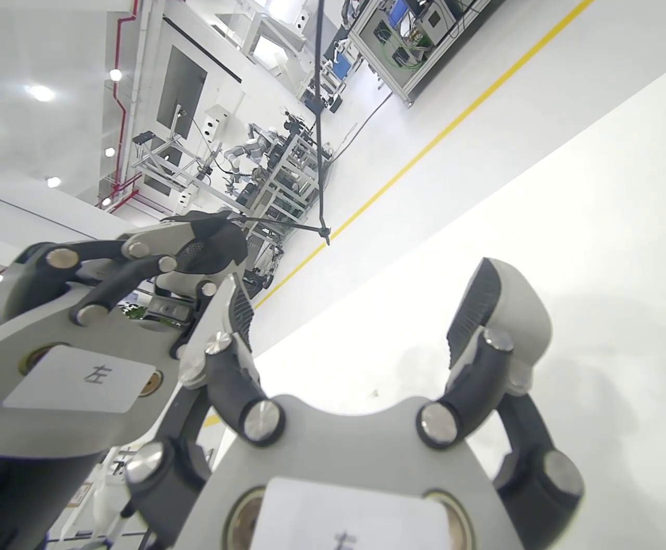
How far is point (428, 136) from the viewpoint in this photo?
197.8cm

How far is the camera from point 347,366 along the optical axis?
351 mm

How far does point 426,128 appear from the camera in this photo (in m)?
2.078

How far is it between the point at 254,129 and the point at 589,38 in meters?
4.294

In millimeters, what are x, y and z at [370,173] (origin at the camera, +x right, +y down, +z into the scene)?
(200, -961, 2656)

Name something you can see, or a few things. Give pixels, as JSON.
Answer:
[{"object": "zip tie", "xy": [318, 157]}]

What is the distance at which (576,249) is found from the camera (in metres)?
0.199

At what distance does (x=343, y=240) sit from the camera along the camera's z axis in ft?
7.752

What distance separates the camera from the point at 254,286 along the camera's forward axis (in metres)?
3.891

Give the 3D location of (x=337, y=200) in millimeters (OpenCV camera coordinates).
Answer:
(-206, -771, 3131)

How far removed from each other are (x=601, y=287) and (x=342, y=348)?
1.046ft

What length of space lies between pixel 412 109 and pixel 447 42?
58.7cm

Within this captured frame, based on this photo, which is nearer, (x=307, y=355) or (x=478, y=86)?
(x=307, y=355)

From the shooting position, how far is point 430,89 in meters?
2.457

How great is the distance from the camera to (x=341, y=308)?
1.451 ft

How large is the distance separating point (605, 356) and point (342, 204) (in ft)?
9.436

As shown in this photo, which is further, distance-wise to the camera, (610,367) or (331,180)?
(331,180)

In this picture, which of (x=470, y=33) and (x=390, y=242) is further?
(x=470, y=33)
